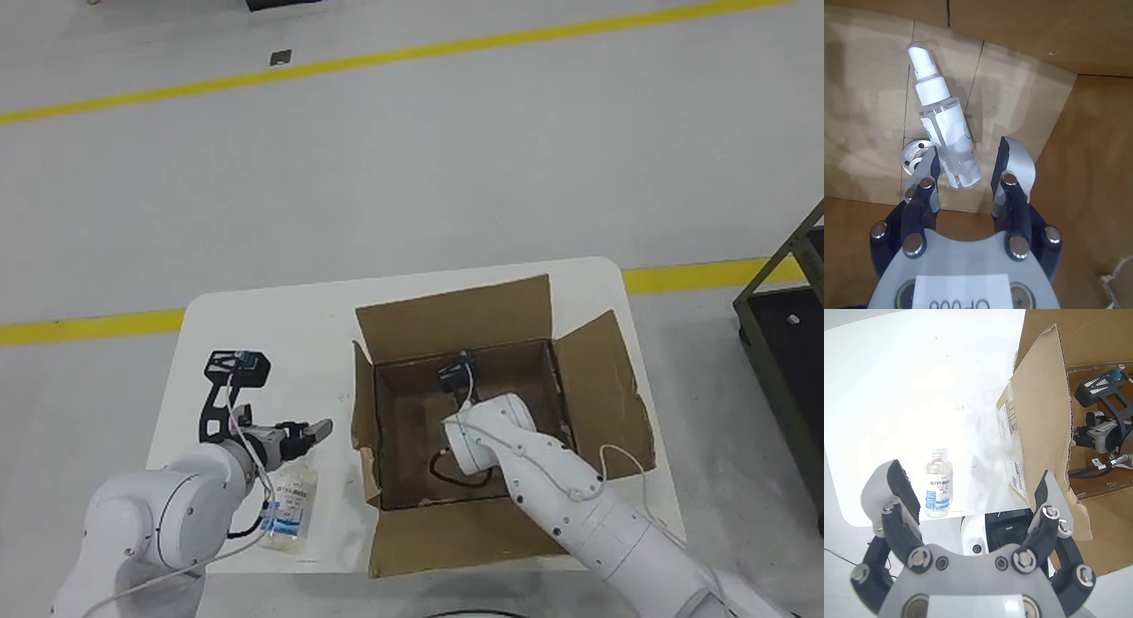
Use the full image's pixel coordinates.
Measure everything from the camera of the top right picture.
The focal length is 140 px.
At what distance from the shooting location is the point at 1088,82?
14.4 cm

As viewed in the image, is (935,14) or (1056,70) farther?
(1056,70)

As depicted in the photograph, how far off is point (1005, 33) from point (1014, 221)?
0.129m

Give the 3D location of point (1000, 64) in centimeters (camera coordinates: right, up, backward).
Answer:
(2.1, 9.0, -13.8)

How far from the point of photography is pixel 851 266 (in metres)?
0.127

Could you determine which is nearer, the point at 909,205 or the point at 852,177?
the point at 909,205

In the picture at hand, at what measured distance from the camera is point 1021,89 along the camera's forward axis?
0.500 ft

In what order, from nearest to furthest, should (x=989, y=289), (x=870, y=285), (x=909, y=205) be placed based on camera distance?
(x=989, y=289), (x=909, y=205), (x=870, y=285)

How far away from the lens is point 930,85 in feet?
0.369

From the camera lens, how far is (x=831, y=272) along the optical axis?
0.116m

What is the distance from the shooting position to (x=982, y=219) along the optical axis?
22.3 centimetres

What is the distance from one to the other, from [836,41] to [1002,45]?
0.155 metres

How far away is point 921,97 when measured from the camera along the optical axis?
0.118 m

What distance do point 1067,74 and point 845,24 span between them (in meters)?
0.224

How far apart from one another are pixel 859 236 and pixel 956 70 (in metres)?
0.216

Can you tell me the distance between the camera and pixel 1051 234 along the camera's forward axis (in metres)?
0.069

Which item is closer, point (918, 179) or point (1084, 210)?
point (918, 179)

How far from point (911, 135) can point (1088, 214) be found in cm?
19.8

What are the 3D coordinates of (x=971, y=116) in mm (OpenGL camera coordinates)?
(-9, 42, -158)

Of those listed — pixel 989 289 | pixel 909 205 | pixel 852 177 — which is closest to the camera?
pixel 989 289

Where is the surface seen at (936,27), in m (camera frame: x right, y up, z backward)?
(-0.037, 0.114, -0.115)

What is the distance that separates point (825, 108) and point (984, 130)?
0.572 feet

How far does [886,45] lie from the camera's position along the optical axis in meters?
0.115
